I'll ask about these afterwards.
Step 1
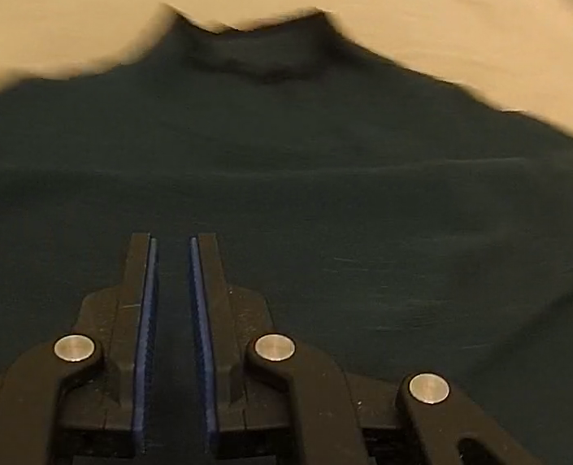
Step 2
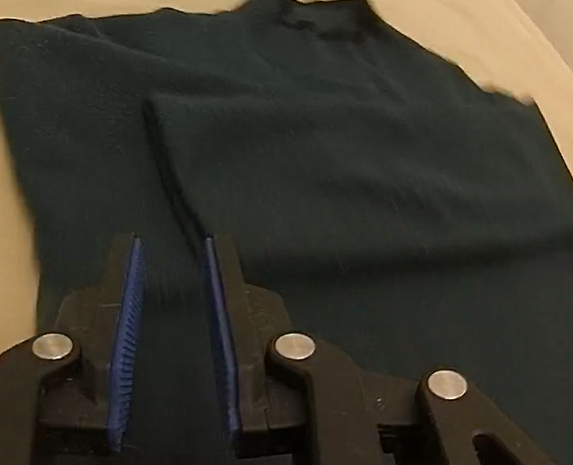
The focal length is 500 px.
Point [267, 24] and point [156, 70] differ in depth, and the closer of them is point [156, 70].
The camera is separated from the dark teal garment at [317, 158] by 28 cm.
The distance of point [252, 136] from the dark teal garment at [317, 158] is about 4 cm.
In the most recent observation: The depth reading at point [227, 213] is 23 cm.
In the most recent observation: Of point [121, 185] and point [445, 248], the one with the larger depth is point [445, 248].
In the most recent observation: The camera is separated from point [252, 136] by 26 cm.
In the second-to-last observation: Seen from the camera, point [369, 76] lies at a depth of 27 cm.
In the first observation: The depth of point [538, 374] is 20 cm.
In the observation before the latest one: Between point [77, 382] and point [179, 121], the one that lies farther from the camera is point [179, 121].
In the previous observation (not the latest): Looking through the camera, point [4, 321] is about 14 cm away.
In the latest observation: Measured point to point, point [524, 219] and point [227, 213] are 24 cm apart.
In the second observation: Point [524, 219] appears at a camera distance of 36 cm.
